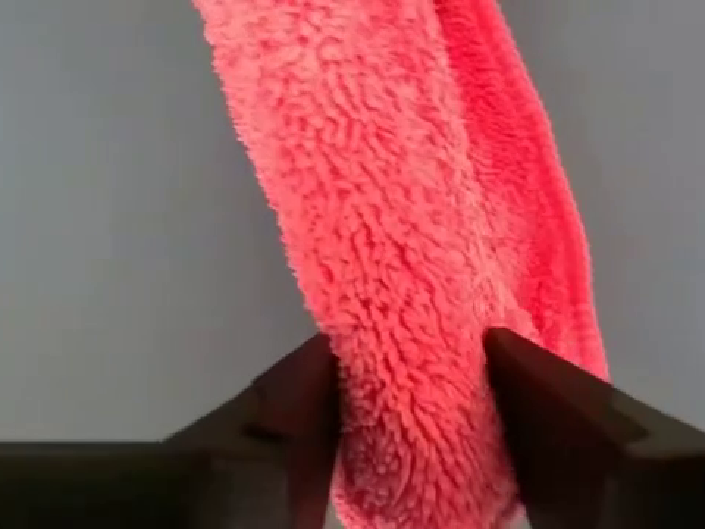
From the camera's point of view, is the spot at <475, 394> more than 40 millimeters away? Answer: Yes
how about the spot at <176, 138>, is it farther than 90 millimeters from the camera Answer: Yes
Which has the lower depth value, the spot at <541, 398> or the spot at <63, 38>? Answer: The spot at <541, 398>
In this picture, how far from the camera is the spot at <434, 204>? Measure in mm. No need to be exact. Answer: 93 millimeters
Give me the direct distance from the spot at <369, 507> to the spot at <541, 398>. Measure in mm. No need to be exact. Answer: 39 millimeters
Please tell me the depth of the spot at <369, 507> as seen from the camera. Measure in mm. No need to be exact. Answer: 89 millimeters
